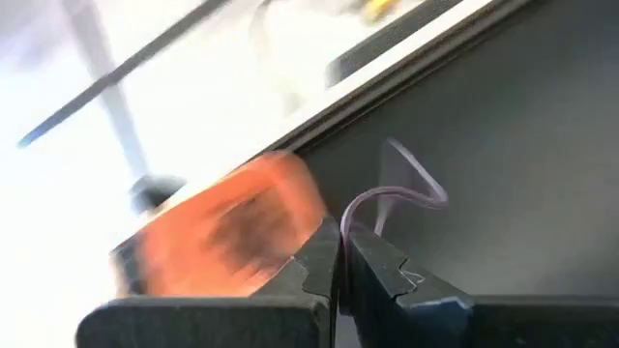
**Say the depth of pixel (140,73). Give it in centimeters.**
145.4

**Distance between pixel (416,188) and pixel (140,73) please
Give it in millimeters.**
1551

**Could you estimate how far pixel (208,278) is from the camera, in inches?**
11.7

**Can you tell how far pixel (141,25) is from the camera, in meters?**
1.545

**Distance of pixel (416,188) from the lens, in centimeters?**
29.0

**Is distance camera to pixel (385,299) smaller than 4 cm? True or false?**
False.

